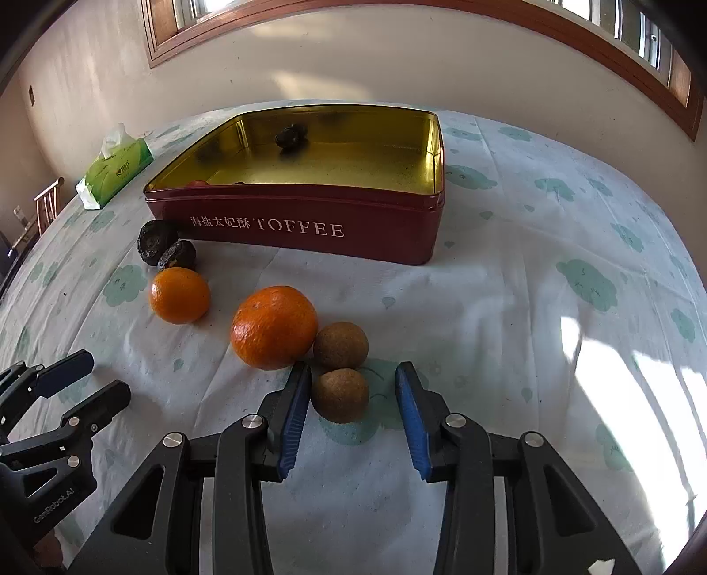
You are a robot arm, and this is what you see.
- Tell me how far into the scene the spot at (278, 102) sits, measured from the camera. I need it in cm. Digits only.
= 41.9
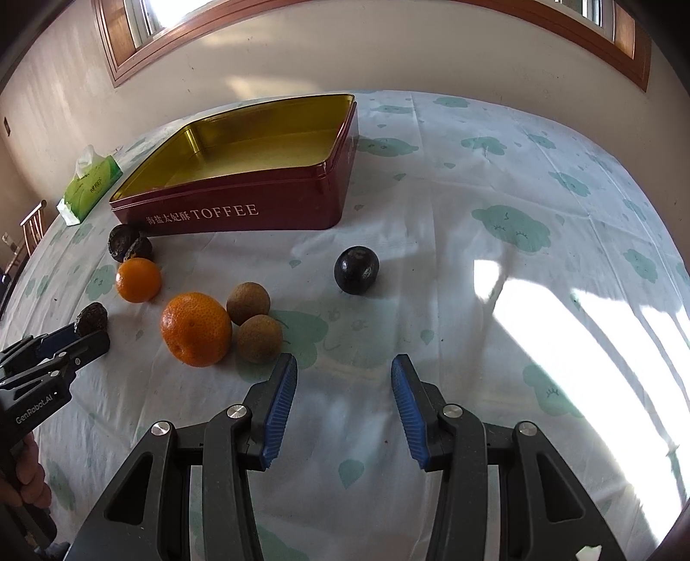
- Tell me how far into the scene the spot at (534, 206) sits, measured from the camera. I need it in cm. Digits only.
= 18.3
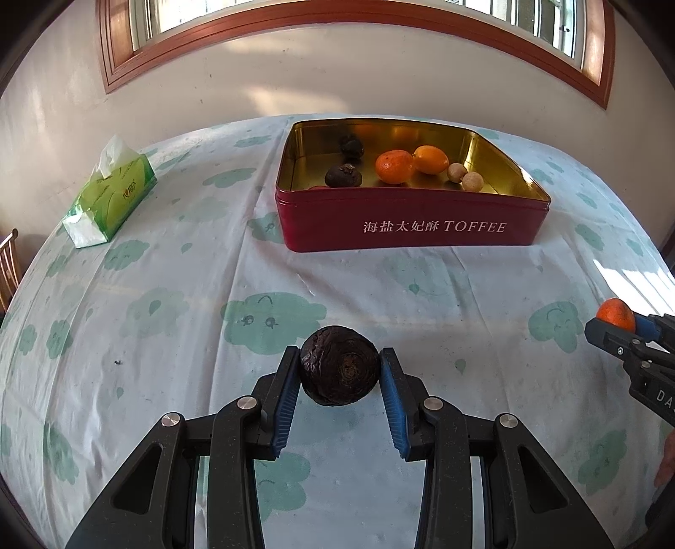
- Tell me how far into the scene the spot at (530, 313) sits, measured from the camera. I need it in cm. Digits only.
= 15.3
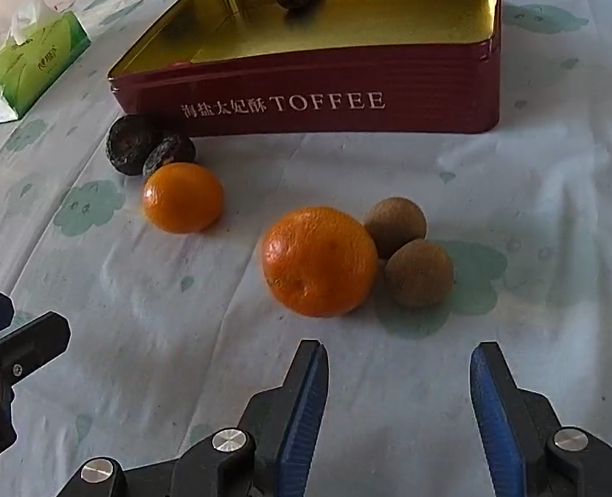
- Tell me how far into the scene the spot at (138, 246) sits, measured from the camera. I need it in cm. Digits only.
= 23.1
